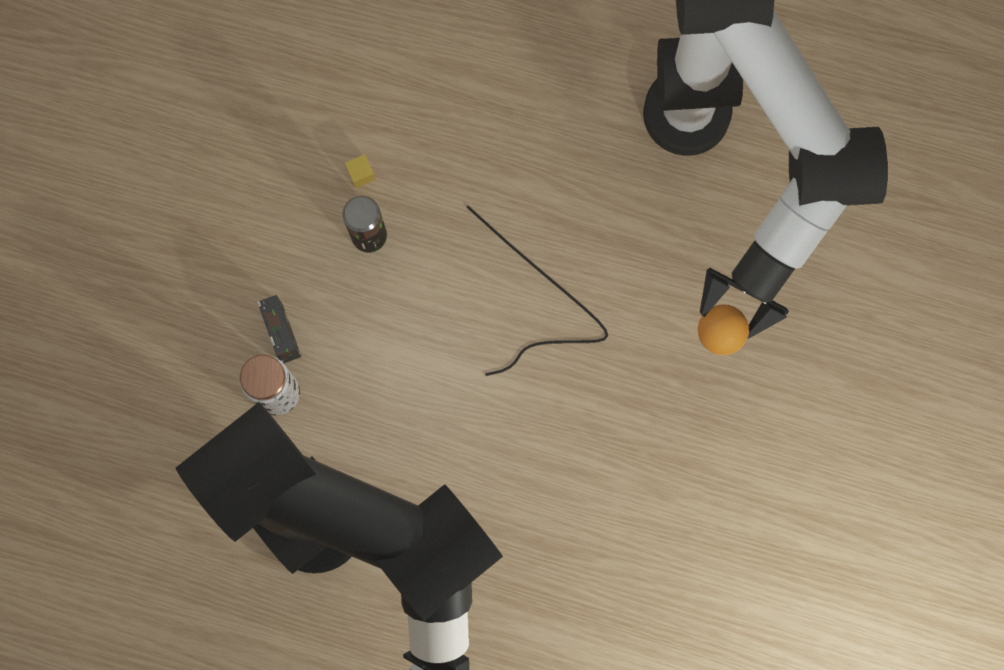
What depth would a depth sensor at the camera report for the cube near <360, 171>? I need it in cm. Roughly is fine. Spell it out.
Two hundred fifty-two centimetres.
Quick sanity check: the box near <279, 329> more than 100 centimetres out from the camera? Answer yes or no.
Yes.
How far away from the viewer does the can near <365, 223> sit? I need it in cm. Roughly is fine. Spell it out.
Two hundred forty centimetres.
the depth at the spot at pixel <696, 111>? I need it in cm. Roughly is fine. Spell it out.
Two hundred forty-three centimetres.
Estimate how far from the lens the jar near <270, 384> is. I need it in cm. Roughly is fine. Spell it out.
Two hundred thirty-five centimetres.
